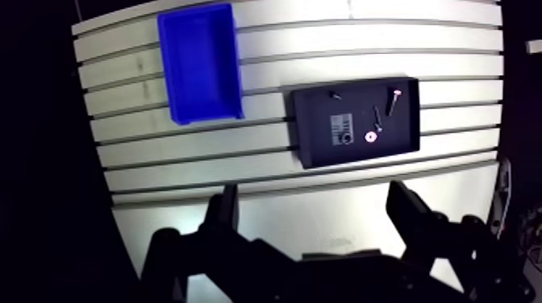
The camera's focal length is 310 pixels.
The distance from the camera to the largest bolt @ (396, 96) is 46.4 cm.
The distance between the lens and the black tray @ (314, 141) is 50.1 cm.
Taking depth into account, the surface at (222, 55) and the washer @ (371, 135) are 27.7 cm apart.
The z-distance from the camera to the thinner screw @ (378, 118) is 48.5 cm.
Measured point to point, the black tray @ (314, 141) and the thinner screw @ (378, 118) are 11.5 cm apart.
From where the picture was taken, the washer @ (371, 135) is about 49.7 cm away.
Seen from the camera, the blue bin @ (201, 60) lies at a depth of 46.0 cm.
